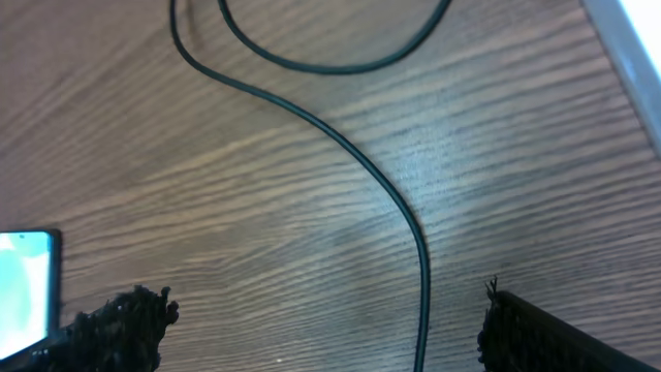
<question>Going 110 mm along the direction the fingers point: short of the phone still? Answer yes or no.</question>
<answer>Yes</answer>
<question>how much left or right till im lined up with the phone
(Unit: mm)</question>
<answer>249 mm to the left</answer>
